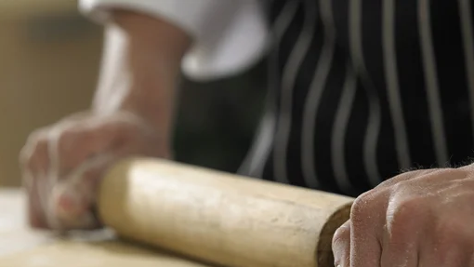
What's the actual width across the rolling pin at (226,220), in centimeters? about 7.2 centimeters
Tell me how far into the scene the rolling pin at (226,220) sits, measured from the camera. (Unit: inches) about 38.5 inches
